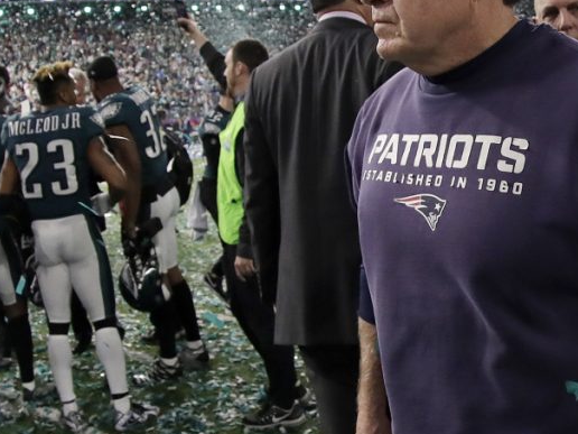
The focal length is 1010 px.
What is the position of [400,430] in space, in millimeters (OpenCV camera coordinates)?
(199, 379, 1786)

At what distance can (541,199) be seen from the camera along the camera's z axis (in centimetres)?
152

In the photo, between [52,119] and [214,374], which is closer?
[52,119]

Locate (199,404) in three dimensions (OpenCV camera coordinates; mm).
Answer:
(-514, 1080, 5789)

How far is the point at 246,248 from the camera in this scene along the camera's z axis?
4159 mm

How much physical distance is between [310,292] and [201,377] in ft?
11.7

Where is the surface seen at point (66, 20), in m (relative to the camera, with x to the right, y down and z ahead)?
(-6.62, -5.83, 30.03)

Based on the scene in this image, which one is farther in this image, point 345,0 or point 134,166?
point 134,166

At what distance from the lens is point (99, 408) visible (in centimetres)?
587

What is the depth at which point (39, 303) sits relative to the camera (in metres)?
5.83

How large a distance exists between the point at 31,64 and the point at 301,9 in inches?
404

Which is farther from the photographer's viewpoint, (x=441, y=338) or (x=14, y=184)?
(x=14, y=184)

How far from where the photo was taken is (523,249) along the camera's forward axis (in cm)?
153

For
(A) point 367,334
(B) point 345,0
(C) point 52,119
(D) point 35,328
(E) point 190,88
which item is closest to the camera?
(A) point 367,334

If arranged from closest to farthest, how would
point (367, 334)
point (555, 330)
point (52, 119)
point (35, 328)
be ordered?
point (555, 330), point (367, 334), point (52, 119), point (35, 328)

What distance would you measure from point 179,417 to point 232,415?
11.9 inches

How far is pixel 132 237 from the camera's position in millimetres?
5921

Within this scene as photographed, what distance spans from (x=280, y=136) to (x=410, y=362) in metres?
1.44

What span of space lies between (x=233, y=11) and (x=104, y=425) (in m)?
27.5

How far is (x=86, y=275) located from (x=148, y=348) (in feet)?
6.04

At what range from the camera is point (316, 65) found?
9.76ft

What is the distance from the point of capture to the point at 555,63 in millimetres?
1606

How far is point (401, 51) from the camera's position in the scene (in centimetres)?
169
